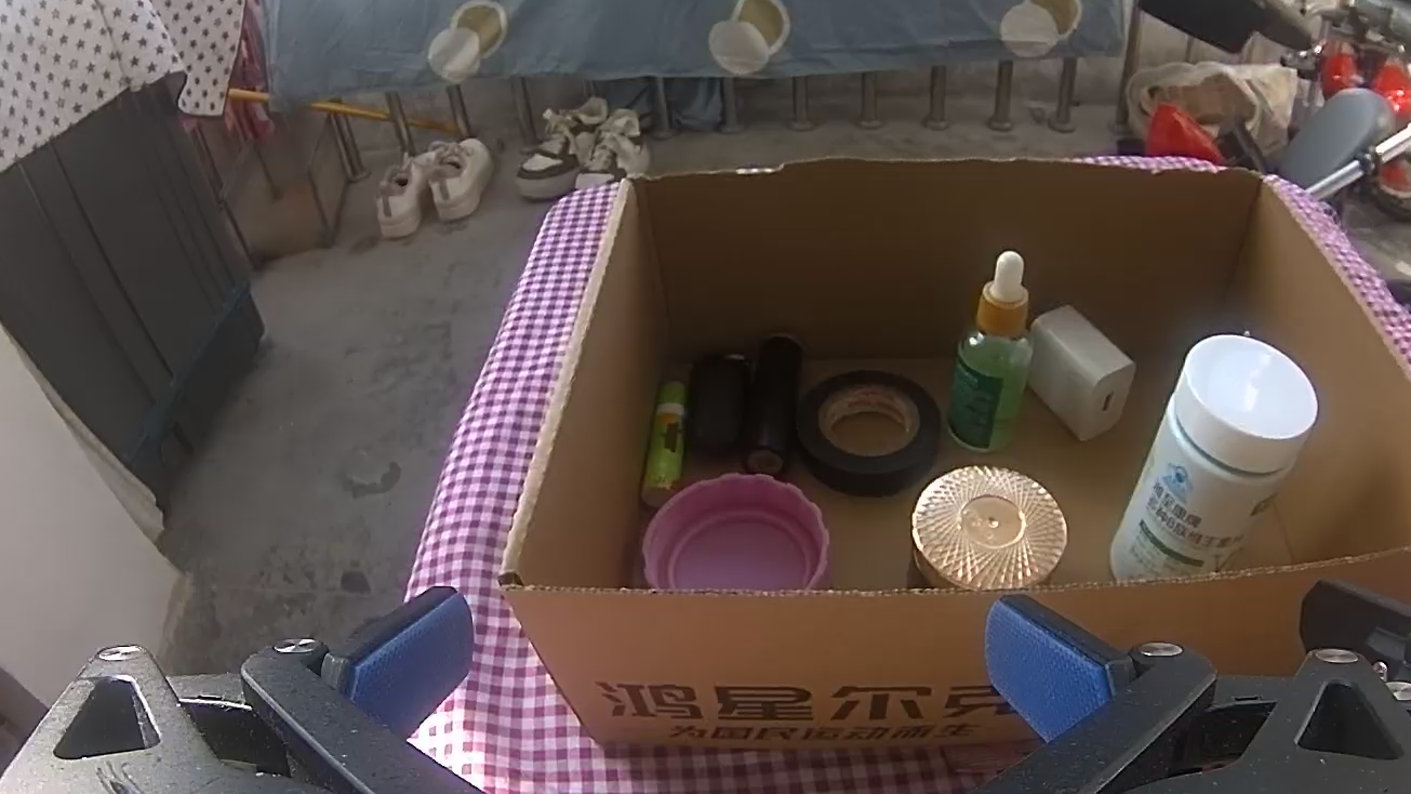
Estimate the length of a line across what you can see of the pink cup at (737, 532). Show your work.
Real size ≈ 7.4 cm
Opposite edges: (643, 532), (828, 532)
Size in pixels = 828 - 643 = 185 px
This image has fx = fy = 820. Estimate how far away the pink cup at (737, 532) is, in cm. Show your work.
Distance from the camera = focal length · real size / size in pixels = 820 · 7.4 / 185 = 32.8 cm
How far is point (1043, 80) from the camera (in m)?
1.499
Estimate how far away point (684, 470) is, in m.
0.371
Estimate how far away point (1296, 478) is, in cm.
29.9
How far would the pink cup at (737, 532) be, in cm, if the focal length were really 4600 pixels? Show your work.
Distance from the camera = focal length · real size / size in pixels = 4600 · 7.4 / 185 = 184.0 cm
